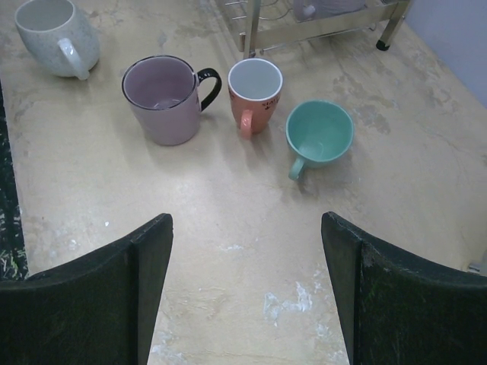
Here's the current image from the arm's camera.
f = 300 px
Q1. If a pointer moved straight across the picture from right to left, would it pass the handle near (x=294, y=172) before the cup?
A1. Yes

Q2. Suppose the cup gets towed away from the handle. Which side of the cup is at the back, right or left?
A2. Right

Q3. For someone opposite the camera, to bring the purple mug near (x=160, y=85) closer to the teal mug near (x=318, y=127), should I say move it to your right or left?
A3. Left

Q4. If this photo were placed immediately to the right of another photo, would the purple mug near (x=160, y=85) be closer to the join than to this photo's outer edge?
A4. Yes

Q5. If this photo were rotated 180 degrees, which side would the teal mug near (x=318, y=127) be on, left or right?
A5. Left

